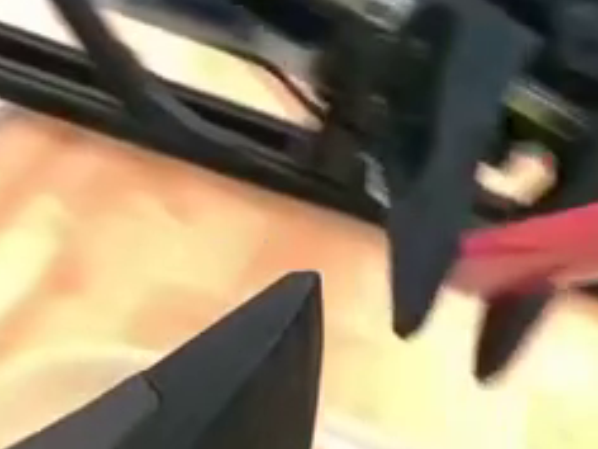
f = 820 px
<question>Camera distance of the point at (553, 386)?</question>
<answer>The depth is 20.0in.</answer>
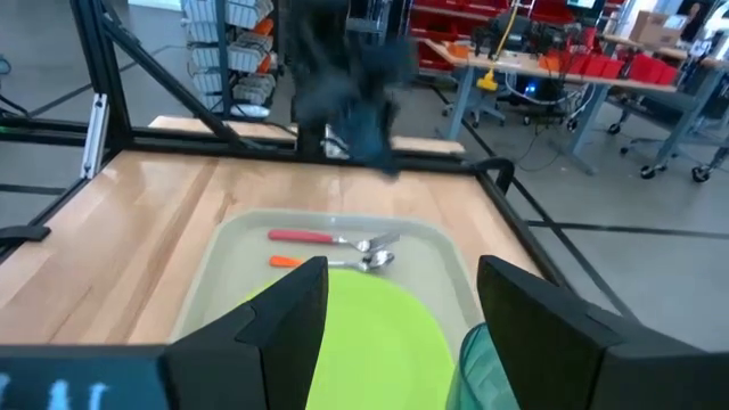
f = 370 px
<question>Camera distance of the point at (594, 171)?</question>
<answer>The depth is 120.1in.</answer>
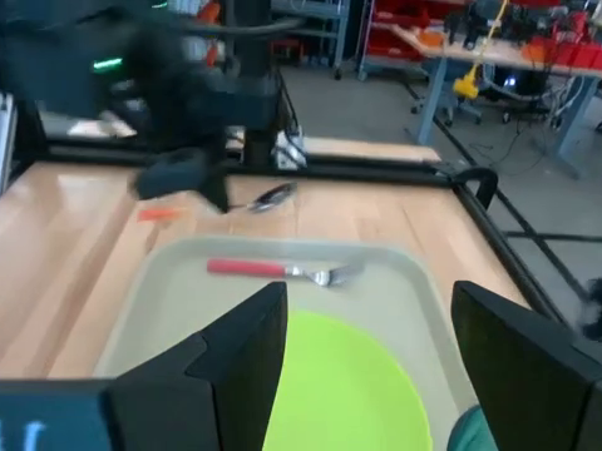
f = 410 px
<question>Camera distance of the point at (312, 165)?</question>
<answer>The depth is 28.8in.</answer>
